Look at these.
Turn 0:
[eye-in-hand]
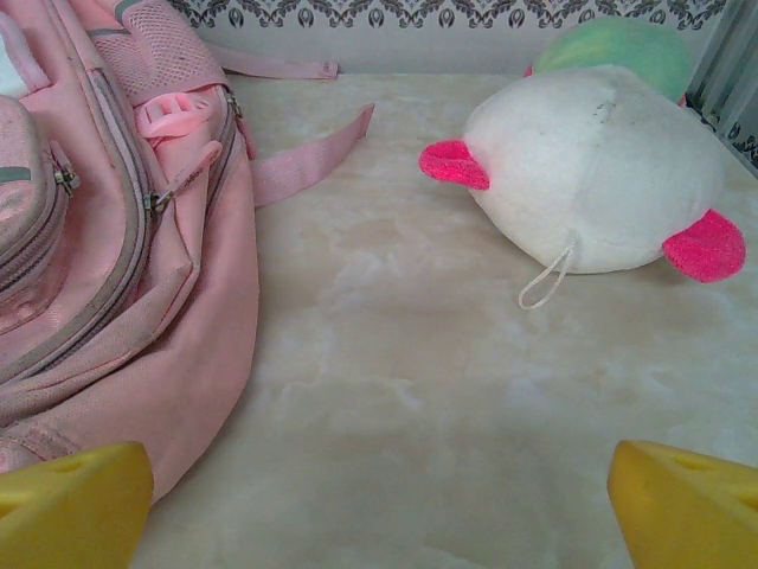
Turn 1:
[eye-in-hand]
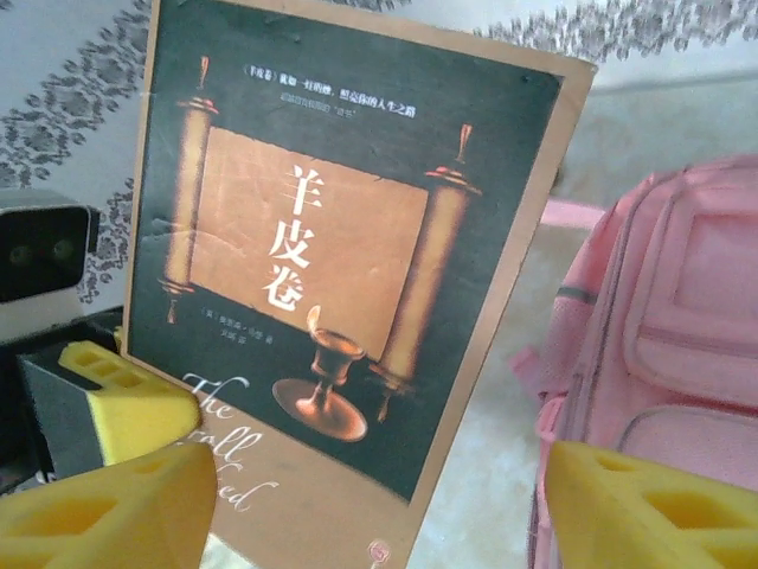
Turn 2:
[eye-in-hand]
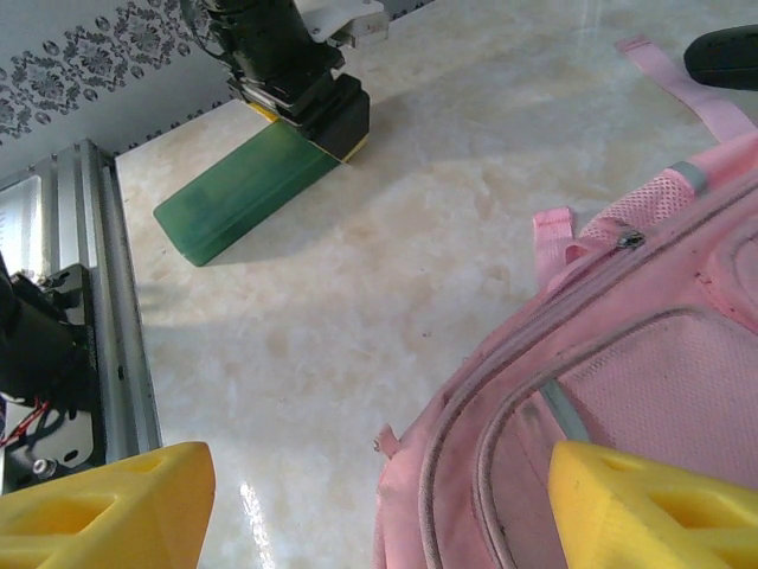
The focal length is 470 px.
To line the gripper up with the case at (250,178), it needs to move 4.4 inches left.
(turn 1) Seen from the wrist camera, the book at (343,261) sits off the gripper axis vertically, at 0.6 inches up.
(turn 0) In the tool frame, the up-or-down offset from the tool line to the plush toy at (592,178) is 1.2 inches up.
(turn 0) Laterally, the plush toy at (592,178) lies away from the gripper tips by 3.6 inches right.
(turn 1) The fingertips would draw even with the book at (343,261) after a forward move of 2.8 inches.
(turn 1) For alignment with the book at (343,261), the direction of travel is left.
